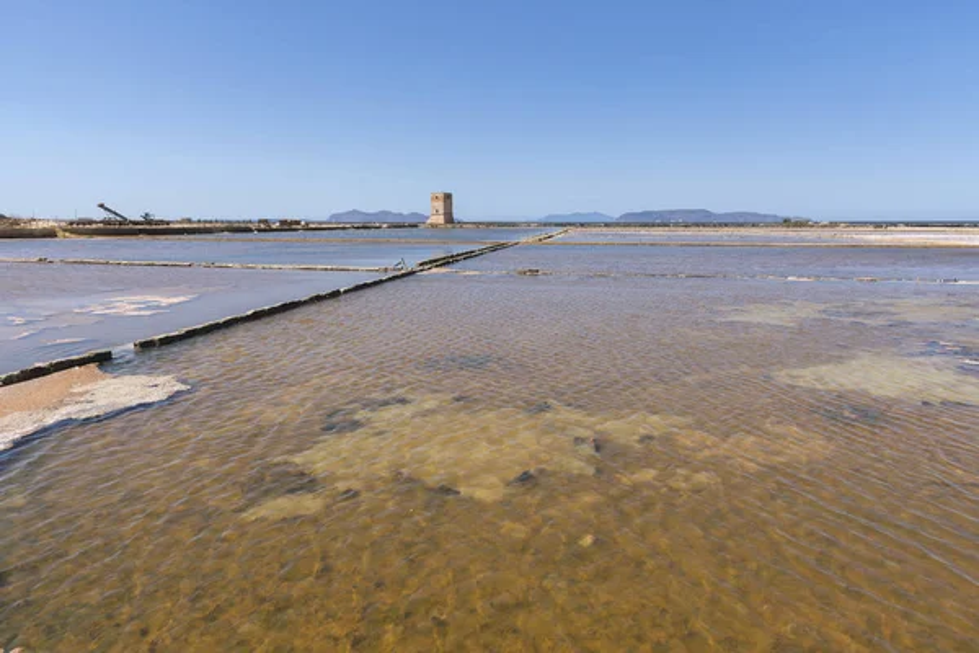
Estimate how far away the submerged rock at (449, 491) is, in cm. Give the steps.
Edges: (435, 487), (460, 494)
True span ~ 25.8 cm
Span in the image = sqrt((460 - 435)**2 + (494 - 487)**2) = 26 px
Focal length ~ 530 px
Distance from the camera = focal length * true span / span in the image = 530 * 25.8 / 26 = 525.9 cm
